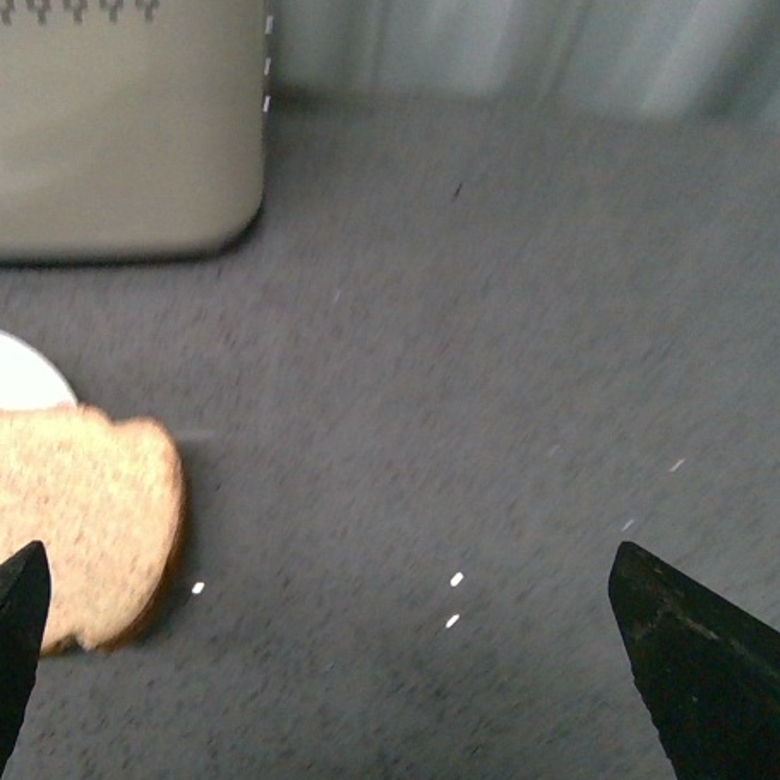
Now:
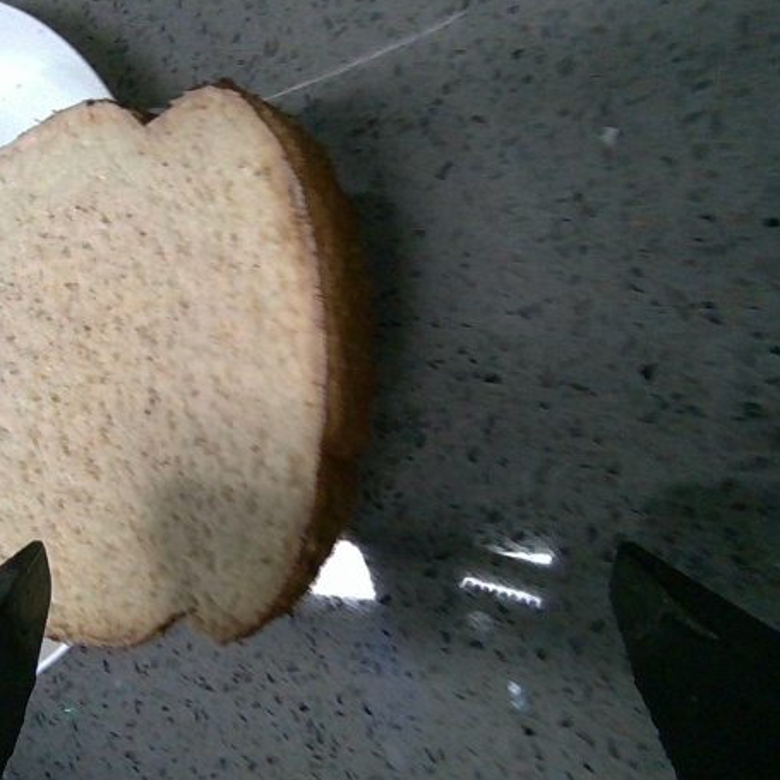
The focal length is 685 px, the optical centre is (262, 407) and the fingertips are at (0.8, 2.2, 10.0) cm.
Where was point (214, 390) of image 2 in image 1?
[116, 535]
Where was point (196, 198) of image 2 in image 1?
[128, 458]
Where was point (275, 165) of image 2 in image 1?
[169, 455]
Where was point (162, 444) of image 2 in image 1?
[80, 556]
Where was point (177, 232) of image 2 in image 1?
[115, 468]
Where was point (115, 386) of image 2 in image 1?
[57, 528]
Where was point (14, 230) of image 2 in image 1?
[9, 446]
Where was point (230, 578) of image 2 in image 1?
[105, 617]
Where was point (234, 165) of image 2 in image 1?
[150, 450]
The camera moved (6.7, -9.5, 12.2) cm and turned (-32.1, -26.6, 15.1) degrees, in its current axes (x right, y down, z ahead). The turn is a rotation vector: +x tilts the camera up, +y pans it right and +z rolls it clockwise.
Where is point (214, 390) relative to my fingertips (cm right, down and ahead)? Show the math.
Match in image 1: (116, 535)
Lens distortion: small
With the camera's turn undone = (116, 535) rotated by (32.1, 26.6, -15.1) degrees = (432, 124)
Parallax in y = 124 − 390 = -266 px
Pixels from centre = 124 − 407 = -283 px
Depth = (focal length × move down − pixels from centre × move ahead) ÷ parallax = (685 × (-9.5) − (-283) × 12.2) ÷ (-266) = (-6507.5 − (-3452.6)) ÷ (-266) = -3054.9 ÷ (-266) = 11.5 cm
Right of the camera = (x − centre x) × depth ÷ focal length = (214 − 262) × 11.5 ÷ 685 = -0.8 cm
Down from the camera = (y − centre y) × depth ÷ focal length = (390 − 407) × 11.5 ÷ 685 = -0.3 cm
Offset = (right, down, depth) − fingertips = (-0.8, -0.3, 11.5) − (0.8, 2.2, 10.0) = (-1.6, -2.5, 1.5) cm
If I closed now, would that point be between the fingertips? no
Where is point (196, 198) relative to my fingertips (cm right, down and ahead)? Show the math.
Match in image 1: (128, 458)
Lens distortion: small
With the camera's turn undone = (128, 458) rotated by (32.1, 26.6, -15.1) degrees = (424, 32)
Parallax in x = 424 − 196 = 228 px
Pixels from centre = 424 − 262 = 162 px
Depth = (focal length × move right − pixels from centre × move ahead) ÷ parallax = (685 × 6.7 − 162 × 12.2) ÷ 228 = (4589.5 − 1976.4) ÷ 228 = 2613.1 ÷ 228 = 11.5 cm
Right of the camera = (x − centre x) × depth ÷ focal length = (196 − 262) × 11.5 ÷ 685 = -1.1 cm
Down from the camera = (y − centre y) × depth ÷ focal length = (198 − 407) × 11.5 ÷ 685 = -3.5 cm
Offset = (right, down, depth) − fingertips = (-1.1, -3.5, 11.5) − (0.8, 2.2, 10.0) = (-1.9, -5.7, 1.5) cm
If I closed now, would that point be between the fingertips? no
